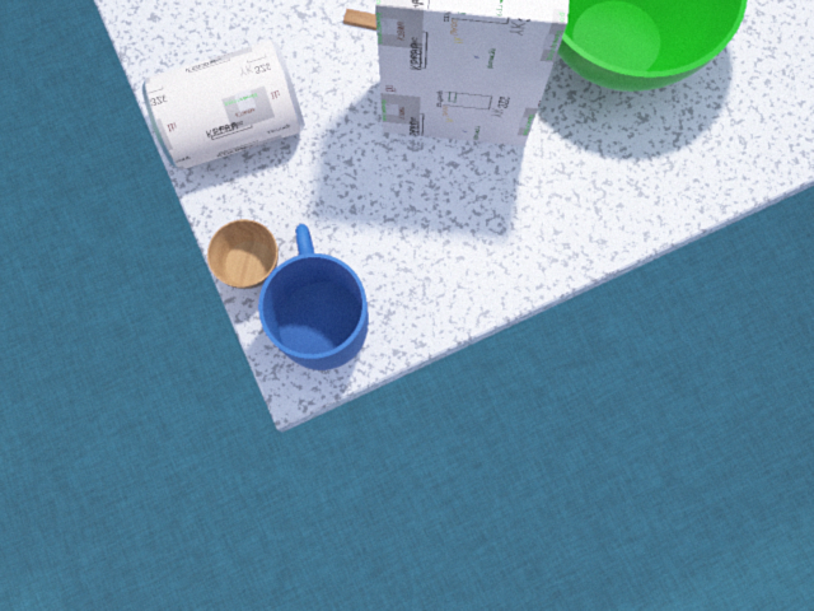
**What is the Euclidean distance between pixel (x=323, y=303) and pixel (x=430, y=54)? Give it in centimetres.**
20.8 cm

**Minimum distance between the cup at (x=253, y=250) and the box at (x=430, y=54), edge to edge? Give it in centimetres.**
13.0 cm

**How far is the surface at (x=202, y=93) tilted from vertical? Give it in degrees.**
81 degrees

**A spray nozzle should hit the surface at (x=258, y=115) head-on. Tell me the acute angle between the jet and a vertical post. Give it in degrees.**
52 degrees

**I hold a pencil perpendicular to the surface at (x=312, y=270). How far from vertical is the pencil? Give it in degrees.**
89 degrees

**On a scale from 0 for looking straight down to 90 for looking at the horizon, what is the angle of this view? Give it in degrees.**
13 degrees

